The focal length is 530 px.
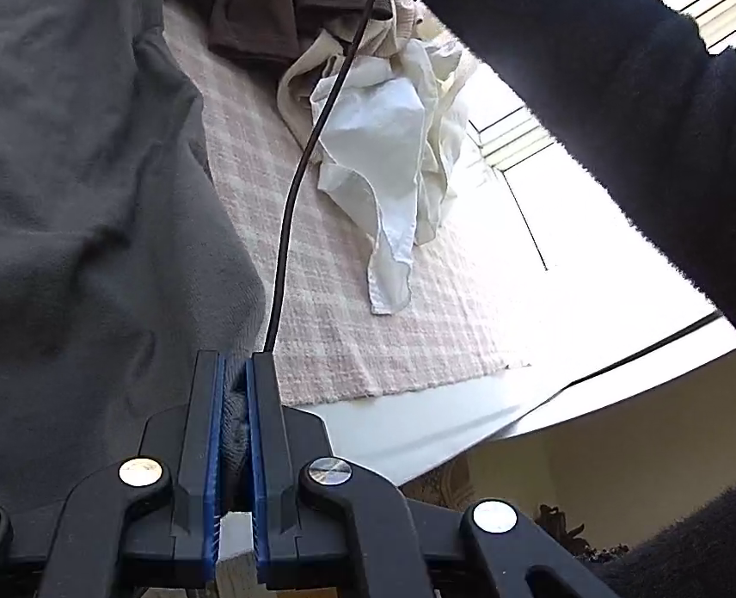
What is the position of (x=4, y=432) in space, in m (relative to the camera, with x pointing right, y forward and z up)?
(-0.113, 0.139, -0.048)

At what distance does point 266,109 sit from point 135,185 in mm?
228

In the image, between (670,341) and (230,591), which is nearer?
(230,591)

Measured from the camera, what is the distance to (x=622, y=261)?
1.418 m

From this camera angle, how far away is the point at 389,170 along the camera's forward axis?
46.4cm

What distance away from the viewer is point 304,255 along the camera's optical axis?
382mm

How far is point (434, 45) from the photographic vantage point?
0.507 m

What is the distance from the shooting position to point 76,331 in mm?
177

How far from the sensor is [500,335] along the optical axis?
80.3 centimetres

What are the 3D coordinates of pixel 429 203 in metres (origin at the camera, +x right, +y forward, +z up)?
(0.070, 0.579, 0.103)

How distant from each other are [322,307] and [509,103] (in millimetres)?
1334

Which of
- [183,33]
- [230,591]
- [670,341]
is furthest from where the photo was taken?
[670,341]

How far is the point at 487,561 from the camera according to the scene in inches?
2.53

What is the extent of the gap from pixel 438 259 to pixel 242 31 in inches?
14.69

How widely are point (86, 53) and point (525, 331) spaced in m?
0.907

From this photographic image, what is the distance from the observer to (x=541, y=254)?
62.48 inches

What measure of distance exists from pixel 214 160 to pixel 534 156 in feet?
4.945

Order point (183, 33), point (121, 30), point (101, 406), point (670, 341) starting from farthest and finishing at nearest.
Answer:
point (670, 341) > point (183, 33) > point (121, 30) > point (101, 406)

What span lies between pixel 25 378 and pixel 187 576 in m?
0.128

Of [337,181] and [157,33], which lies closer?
[157,33]

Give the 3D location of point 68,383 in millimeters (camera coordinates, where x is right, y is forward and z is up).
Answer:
(-105, 168, -34)

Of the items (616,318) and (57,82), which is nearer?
(57,82)

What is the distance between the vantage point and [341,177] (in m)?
0.433
